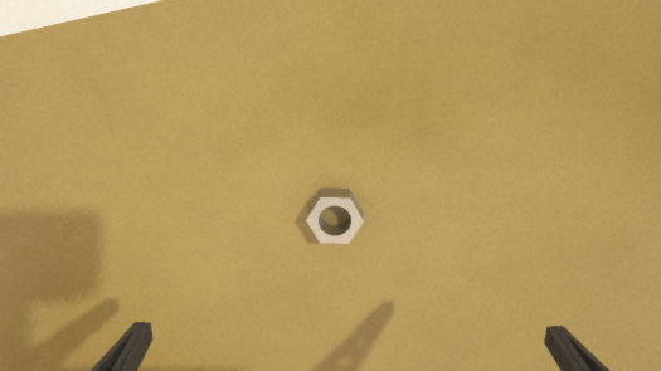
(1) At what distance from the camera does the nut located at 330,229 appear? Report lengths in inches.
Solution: It's about 8.6 inches away.
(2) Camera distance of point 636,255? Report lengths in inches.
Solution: Estimated at 8.9 inches.
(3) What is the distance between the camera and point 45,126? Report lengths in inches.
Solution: About 8.3 inches from the camera.
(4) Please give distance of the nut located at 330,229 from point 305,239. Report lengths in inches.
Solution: About 0.5 inches.
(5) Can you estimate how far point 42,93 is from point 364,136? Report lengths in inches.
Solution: About 4.8 inches apart.
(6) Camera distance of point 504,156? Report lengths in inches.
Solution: Roughly 8.4 inches.
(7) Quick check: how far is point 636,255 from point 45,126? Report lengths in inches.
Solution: They're about 9.4 inches apart.
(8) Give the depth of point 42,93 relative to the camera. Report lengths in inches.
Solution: Roughly 8.1 inches from the viewpoint.
